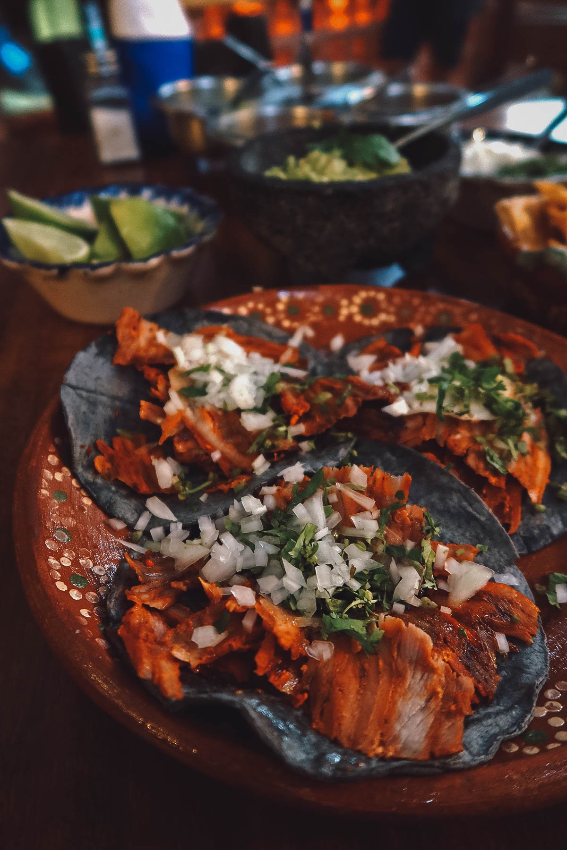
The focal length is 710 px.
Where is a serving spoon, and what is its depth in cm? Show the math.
Location: (480, 104)
Opposite edges: (392, 143), (552, 72)
Apparent size = sqrt((552 - 392)^2 + (143 - 72)^2) = 175 px
Real size ≈ 10.0 cm
Depth = focal length * real size / apparent size = 710 * 10.0 / 175 = 40.6 cm
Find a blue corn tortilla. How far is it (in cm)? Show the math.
Location: (296, 722)
Opposite edges: (170, 709), (520, 573)
Apparent size = sqrt((520 - 170)^2 + (709 - 573)^2) = 375 px
Real size ≈ 11.3 cm
Depth = focal length * real size / apparent size = 710 * 11.3 / 375 = 21.4 cm
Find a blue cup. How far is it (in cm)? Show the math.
Location: (150, 79)
Opposite edges: (147, 152), (156, 38)
Apparent size = sqrt((156 - 147)^2 + (152 - 38)^2) = 114 px
Real size ≈ 9.7 cm
Depth = focal length * real size / apparent size = 710 * 9.7 / 114 = 60.4 cm
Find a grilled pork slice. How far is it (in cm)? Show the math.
Location: (391, 696)
Opposite edges: (309, 686), (471, 708)
Apparent size = sqrt((471 - 309)^2 + (708 - 686)^2) = 163 px
Real size ≈ 4.8 cm
Depth = focal length * real size / apparent size = 710 * 4.8 / 163 = 20.9 cm
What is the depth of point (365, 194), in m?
0.34
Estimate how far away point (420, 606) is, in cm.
23.2
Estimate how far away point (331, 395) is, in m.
0.29
